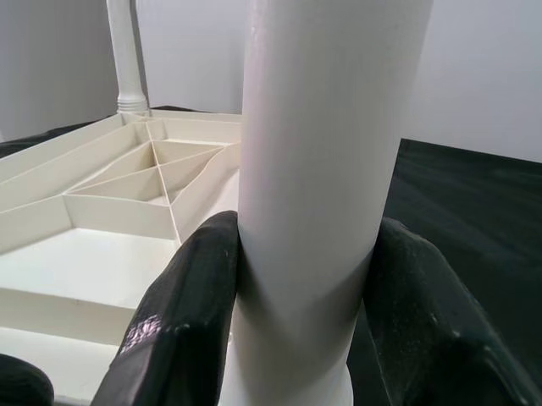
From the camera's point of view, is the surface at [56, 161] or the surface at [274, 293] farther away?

the surface at [56, 161]

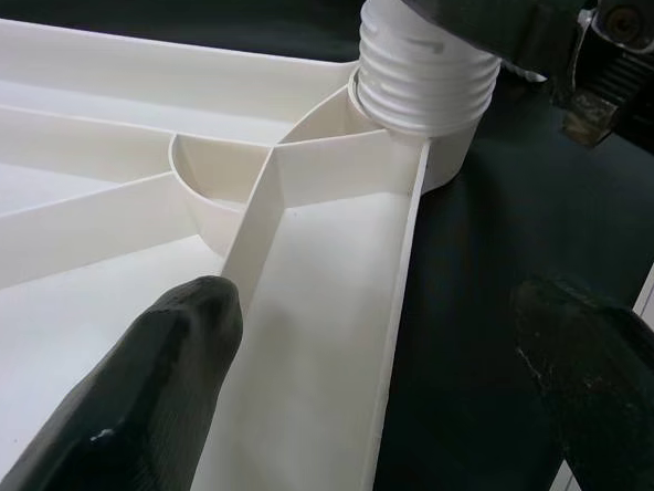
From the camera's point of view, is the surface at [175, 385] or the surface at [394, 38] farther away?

the surface at [394, 38]

